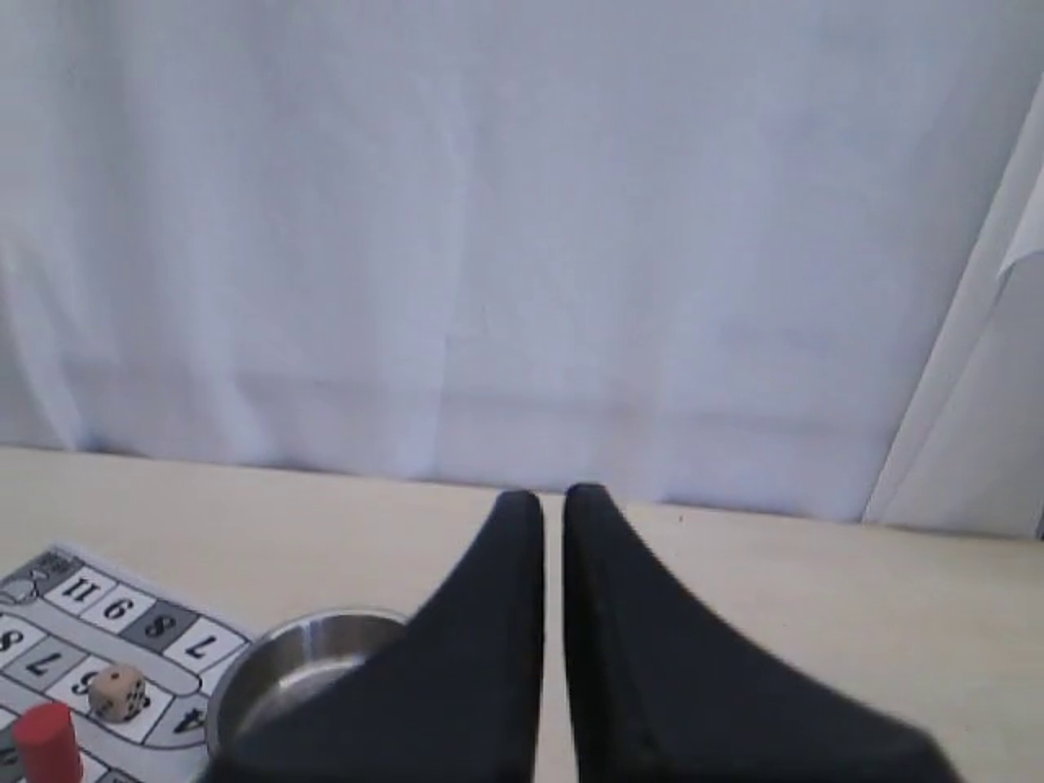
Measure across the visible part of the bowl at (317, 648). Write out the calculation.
Actual size: about 14.6 cm
Edges: (207, 713), (381, 610)
Apparent size = sqrt((381 - 207)^2 + (713 - 610)^2) = 202 px
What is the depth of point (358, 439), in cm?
89.3
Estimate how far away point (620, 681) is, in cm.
6.7
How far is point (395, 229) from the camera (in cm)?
78.2
